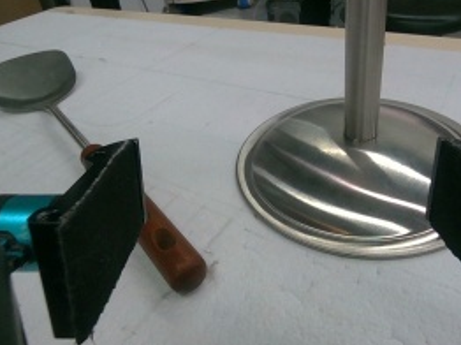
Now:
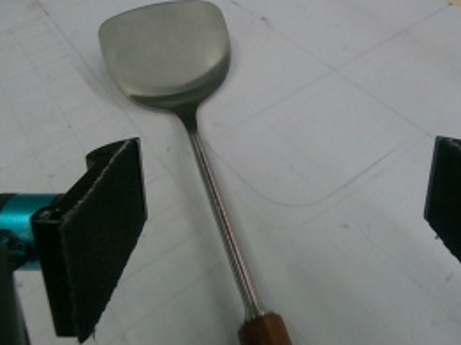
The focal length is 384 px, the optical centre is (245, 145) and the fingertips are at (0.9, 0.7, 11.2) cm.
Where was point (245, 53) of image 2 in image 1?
[88, 76]
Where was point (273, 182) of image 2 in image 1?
[108, 119]
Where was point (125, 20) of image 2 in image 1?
out of view
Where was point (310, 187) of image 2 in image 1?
[131, 115]
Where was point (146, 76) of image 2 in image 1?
[18, 94]
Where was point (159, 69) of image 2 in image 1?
[26, 89]
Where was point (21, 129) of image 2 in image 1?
out of view
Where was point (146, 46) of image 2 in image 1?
[15, 80]
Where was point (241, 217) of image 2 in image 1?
[90, 137]
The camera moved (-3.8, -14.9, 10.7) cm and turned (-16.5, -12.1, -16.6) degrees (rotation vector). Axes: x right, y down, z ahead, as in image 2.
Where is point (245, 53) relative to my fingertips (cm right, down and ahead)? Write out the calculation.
In image 1: (88, 76)
Lens distortion: small
Without the rotation = (88, 76) rotated by (16.5, 12.1, 16.6) degrees = (207, -73)
Disparity in y = -73 - 53 = -126 px
Pixels from centre = -73 - 145 = -218 px
Depth = (focal length * move down - pixels from centre * move ahead) / disparity = (384 * (-14.9) - (-218) * 10.7) / (-126) = (-5721.6 - (-2332.6)) / (-126) = -3389 / (-126) = 26.9 cm
Right of the camera = (x - centre x) * depth / focal length = (245 - 245) * 26.9 / 384 = 0.0 cm
Down from the camera = (y - centre y) * depth / focal length = (53 - 145) * 26.9 / 384 = -6.4 cm
From the fingertips = (right, down, depth) - fingertips = (0.0, -6.4, 26.9) - (0.9, 0.7, 11.2) = (-0.9, -7.1, 15.7) cm
If I closed now, would that point be between the fingertips? no
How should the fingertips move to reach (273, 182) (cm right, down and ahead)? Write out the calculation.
In image 1: (108, 119)
Lens distortion: small
Without the rotation = (108, 119) rotated by (16.5, 12.1, 16.6) degrees = (216, -21)
Disparity in y = -21 - 182 = -203 px
Pixels from centre = -21 - 145 = -166 px
Depth = (focal length * move down - pixels from centre * move ahead) / disparity = (384 * (-14.9) - (-166) * 10.7) / (-203) = (-5721.6 - (-1776.2)) / (-203) = -3945.4 / (-203) = 19.4 cm
Right of the camera = (x - centre x) * depth / focal length = (273 - 245) * 19.4 / 384 = 1.4 cm
Down from the camera = (y - centre y) * depth / focal length = (182 - 145) * 19.4 / 384 = 1.9 cm
From the fingertips = (right, down, depth) - fingertips = (1.4, 1.9, 19.4) - (0.9, 0.7, 11.2) = (0.5, 1.2, 8.2) cm
If I closed now, would that point be between the fingertips? no
